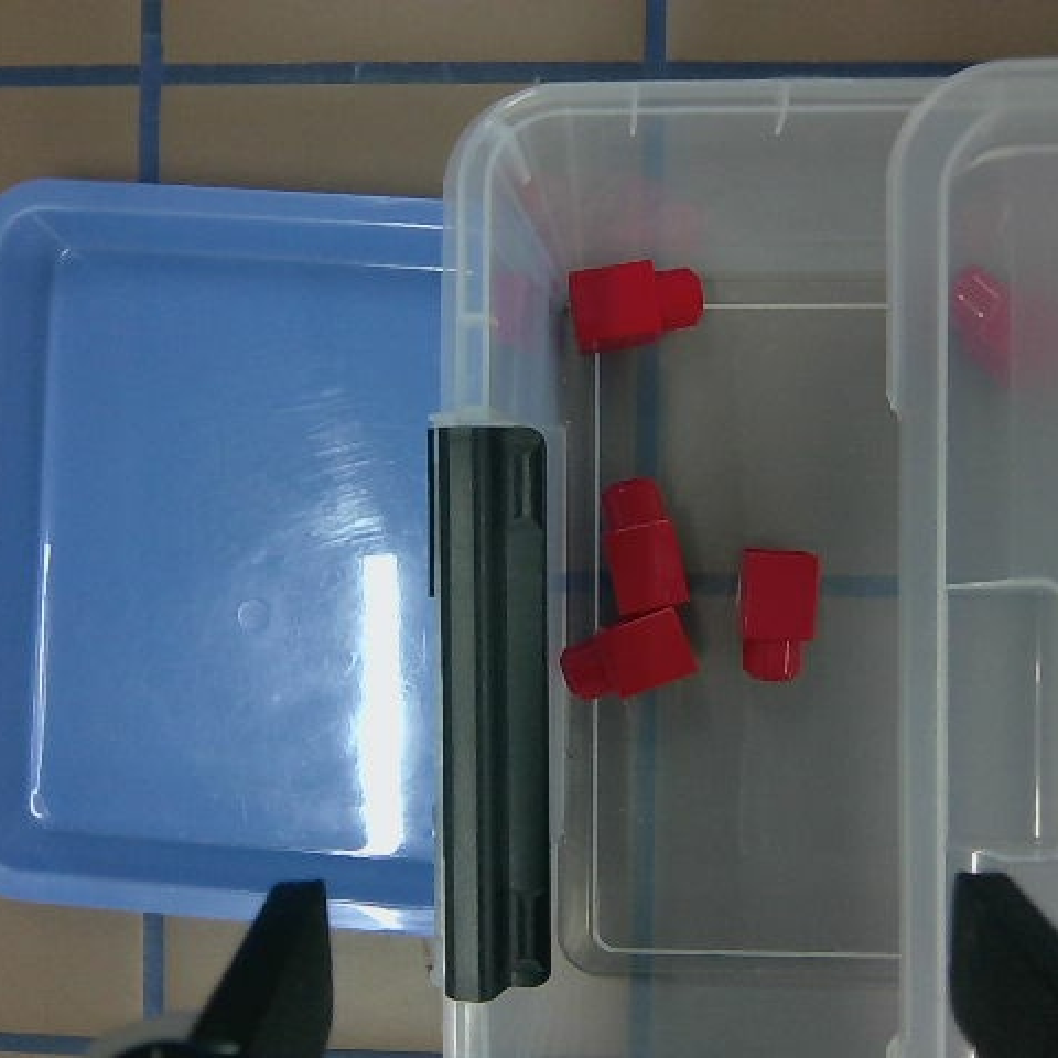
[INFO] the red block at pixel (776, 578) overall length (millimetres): 56
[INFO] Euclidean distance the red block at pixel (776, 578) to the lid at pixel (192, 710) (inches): 11
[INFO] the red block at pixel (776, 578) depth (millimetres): 441
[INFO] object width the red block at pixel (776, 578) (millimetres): 32
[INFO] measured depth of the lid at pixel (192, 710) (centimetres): 49
